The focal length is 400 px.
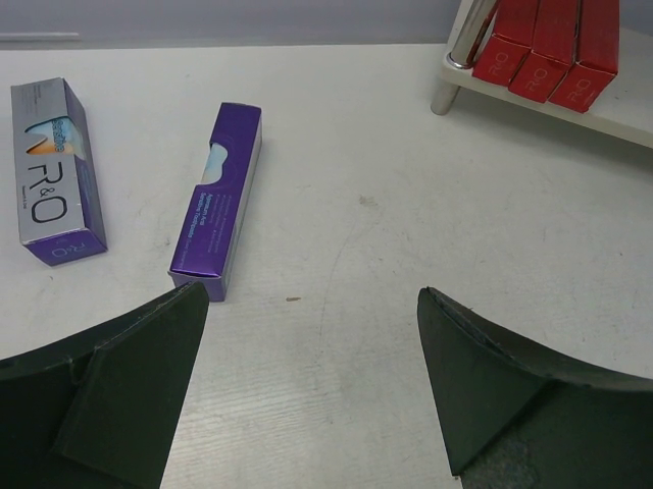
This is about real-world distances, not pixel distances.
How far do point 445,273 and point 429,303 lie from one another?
25.1 cm

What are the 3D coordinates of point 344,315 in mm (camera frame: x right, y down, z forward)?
(17, 56, 342)

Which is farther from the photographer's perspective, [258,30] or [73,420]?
[258,30]

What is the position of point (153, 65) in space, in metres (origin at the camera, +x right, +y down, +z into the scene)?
(-0.202, -0.217, 0.471)

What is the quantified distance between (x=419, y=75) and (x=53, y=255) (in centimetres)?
45.6

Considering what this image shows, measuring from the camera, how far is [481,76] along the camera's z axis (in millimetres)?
417

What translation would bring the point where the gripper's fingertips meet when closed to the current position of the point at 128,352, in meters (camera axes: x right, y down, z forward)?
(-0.041, 0.007, -0.057)

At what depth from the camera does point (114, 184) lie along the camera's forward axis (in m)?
0.38

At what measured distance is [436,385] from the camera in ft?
0.41

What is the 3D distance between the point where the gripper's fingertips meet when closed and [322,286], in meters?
0.20

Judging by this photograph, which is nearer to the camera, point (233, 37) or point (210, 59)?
point (210, 59)

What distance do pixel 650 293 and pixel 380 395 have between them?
11.52 inches

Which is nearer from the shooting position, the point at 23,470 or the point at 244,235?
the point at 23,470

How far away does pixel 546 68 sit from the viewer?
383 millimetres

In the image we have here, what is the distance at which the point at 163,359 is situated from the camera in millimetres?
112

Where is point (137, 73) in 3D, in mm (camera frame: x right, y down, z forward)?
(-217, -204, 461)

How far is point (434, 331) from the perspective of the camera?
129 millimetres

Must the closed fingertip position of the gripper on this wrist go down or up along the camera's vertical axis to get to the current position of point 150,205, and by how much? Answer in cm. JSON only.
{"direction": "up", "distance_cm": 5.8}

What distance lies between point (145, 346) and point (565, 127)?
0.56 m

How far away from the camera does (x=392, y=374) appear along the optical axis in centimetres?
32.2

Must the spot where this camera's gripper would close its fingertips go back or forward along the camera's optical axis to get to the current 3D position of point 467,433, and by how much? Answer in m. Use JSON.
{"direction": "back", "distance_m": 0.051}

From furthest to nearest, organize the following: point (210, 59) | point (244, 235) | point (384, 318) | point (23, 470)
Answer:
1. point (210, 59)
2. point (244, 235)
3. point (384, 318)
4. point (23, 470)

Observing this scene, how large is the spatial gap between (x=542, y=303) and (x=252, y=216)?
11.12 inches

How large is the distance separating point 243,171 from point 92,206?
0.13 m

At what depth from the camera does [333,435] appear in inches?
11.58

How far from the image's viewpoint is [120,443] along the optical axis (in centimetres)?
9.0

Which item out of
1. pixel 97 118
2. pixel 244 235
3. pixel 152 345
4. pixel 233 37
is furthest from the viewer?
pixel 233 37
